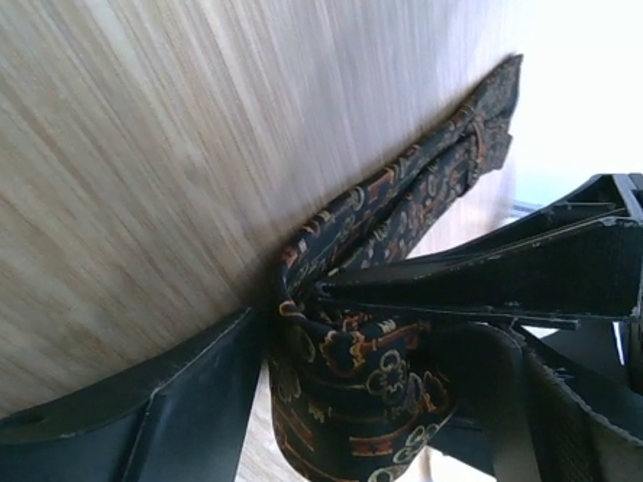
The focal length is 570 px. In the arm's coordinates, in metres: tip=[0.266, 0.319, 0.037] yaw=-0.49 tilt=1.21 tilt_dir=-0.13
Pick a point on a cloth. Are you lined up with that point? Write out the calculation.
Cloth: at (361, 395)
Where the gripper would land if lowered vertically: (361, 322)
Error right in the image ~ -0.017 m
Error up in the image ~ -0.008 m
Image right, in the arm's axes = (cos(yaw), sin(yaw)) = (cos(-0.49), sin(-0.49)) = (0.882, -0.471)
Image up, in the arm's axes = (-sin(yaw), cos(yaw)) = (0.471, 0.882)
Move = error right * image right + error up * image up = -0.017 * (0.882, -0.471) + (-0.008) * (0.471, 0.882) = (-0.019, 0.001) m
Target = tip + move = (0.266, 0.319) + (-0.019, 0.001) = (0.247, 0.320) m
Distance to move = sqrt((-0.019)**2 + 0.001**2) = 0.019 m
Lined up (within 0.02 m)? 0.019 < 0.02, so yes
